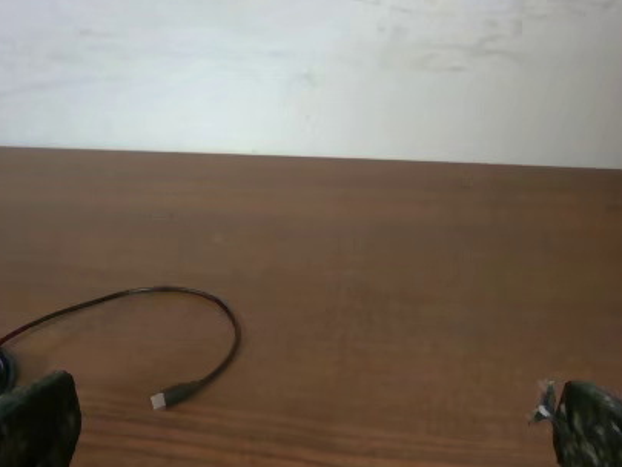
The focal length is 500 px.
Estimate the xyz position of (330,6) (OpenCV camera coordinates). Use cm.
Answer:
(2.2, -24.6, 53.2)

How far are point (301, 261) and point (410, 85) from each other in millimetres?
264

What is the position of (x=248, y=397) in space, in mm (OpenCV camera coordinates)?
(-38, 100, 310)

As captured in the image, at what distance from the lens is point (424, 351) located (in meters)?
0.34

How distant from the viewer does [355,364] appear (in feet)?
1.08

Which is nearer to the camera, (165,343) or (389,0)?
(165,343)

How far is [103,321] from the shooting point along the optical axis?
37.2 centimetres

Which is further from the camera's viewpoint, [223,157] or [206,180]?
[223,157]

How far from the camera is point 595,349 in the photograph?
1.106 feet

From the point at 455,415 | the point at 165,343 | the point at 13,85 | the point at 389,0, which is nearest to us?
the point at 455,415

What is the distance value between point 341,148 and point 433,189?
0.13m

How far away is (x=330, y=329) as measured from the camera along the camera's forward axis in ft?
1.18

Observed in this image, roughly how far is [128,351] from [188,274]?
0.298 ft

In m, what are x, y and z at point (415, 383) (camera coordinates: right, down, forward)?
(0.066, 0.095, 0.317)

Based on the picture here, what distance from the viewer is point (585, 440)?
8.4 centimetres

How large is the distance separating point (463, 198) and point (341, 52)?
212 millimetres

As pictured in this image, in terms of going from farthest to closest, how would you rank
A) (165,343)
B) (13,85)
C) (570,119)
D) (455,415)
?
(13,85), (570,119), (165,343), (455,415)

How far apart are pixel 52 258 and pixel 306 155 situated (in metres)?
0.31

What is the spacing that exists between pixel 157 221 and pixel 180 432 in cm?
25.3

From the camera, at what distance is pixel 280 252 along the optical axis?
0.45 m

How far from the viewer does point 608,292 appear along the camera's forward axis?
38.8 centimetres

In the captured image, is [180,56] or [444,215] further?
[180,56]

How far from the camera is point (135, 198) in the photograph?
1.767ft
